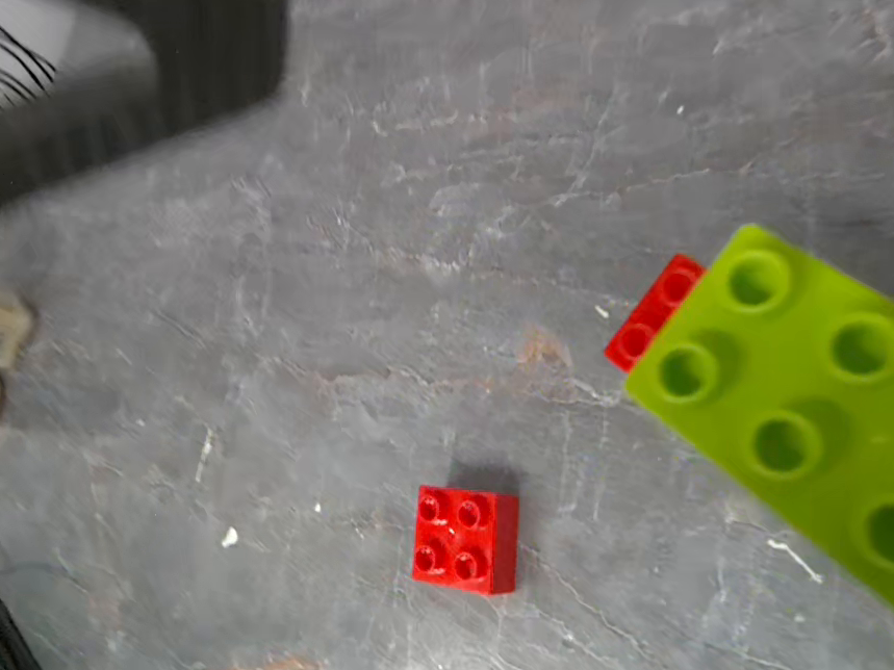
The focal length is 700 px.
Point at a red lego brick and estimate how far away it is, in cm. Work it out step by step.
Location: (465, 524)
Opposite edges: (415, 535), (515, 547)
Span in the image = √((515 - 415)² + (547 - 535)²) = 101 px
Physical span ≈ 3.5 cm
Distance from the camera = focal length × physical span / span in the image = 700 × 3.5 / 101 = 24.3 cm
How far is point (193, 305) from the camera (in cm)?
39.2
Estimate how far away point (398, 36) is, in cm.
33.7
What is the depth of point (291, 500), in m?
0.32
